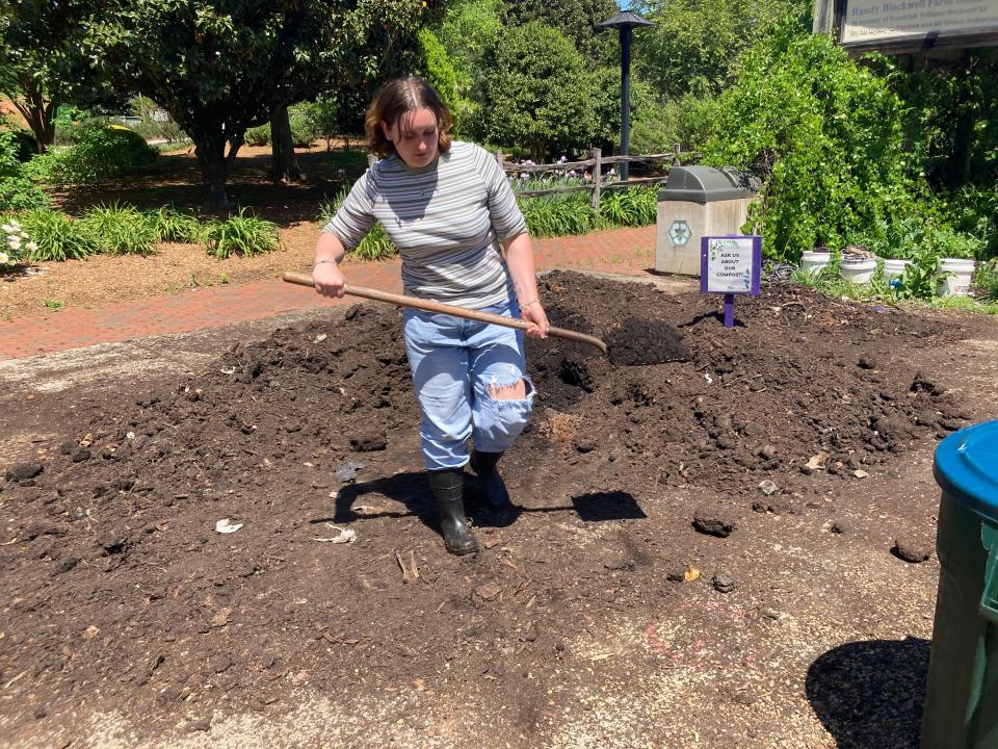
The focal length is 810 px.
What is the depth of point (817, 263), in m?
7.852
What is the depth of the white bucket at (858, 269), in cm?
769.1
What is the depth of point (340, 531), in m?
3.471
